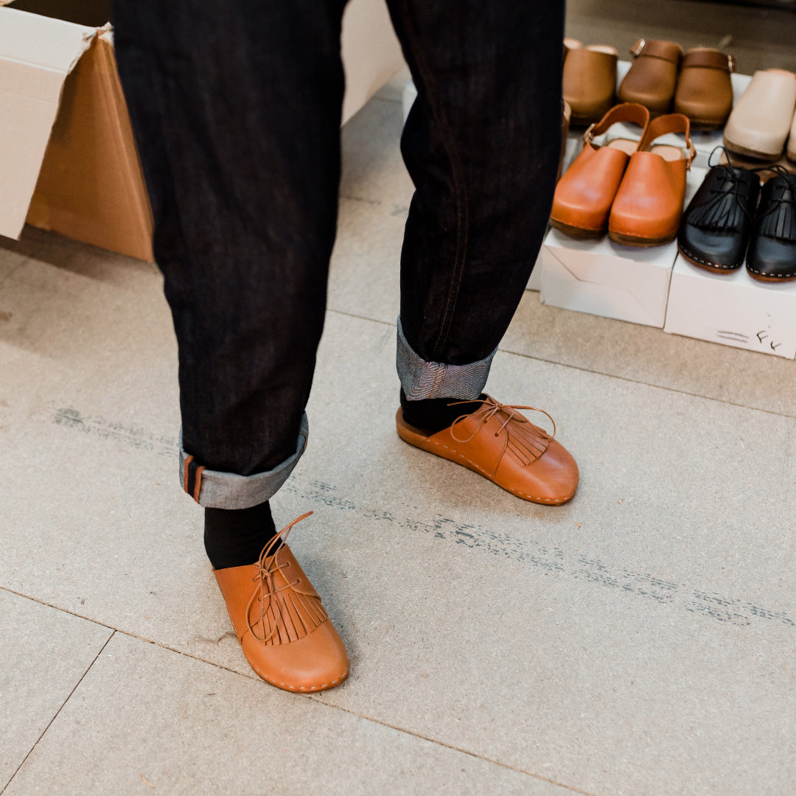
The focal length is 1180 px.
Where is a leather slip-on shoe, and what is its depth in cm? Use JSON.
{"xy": [503, 451], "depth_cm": 160.2}
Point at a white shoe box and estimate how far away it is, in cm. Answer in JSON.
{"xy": [610, 273], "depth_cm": 184.6}
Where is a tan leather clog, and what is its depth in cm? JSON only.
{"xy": [284, 620], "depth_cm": 142.8}
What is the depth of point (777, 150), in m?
1.94
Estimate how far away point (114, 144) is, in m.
1.76
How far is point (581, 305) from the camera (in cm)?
191.4
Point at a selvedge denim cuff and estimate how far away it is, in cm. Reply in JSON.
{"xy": [236, 484], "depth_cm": 132.1}
